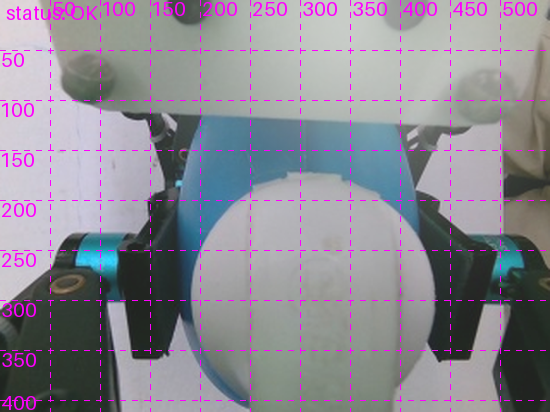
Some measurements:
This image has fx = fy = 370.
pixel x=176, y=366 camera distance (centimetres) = 26.3
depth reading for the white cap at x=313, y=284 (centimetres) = 5.7
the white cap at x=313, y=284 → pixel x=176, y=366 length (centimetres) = 24.3
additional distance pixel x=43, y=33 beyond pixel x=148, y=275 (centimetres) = 18.1
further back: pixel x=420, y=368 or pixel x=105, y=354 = pixel x=420, y=368
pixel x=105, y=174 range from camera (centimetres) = 26.0
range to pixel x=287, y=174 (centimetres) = 7.8
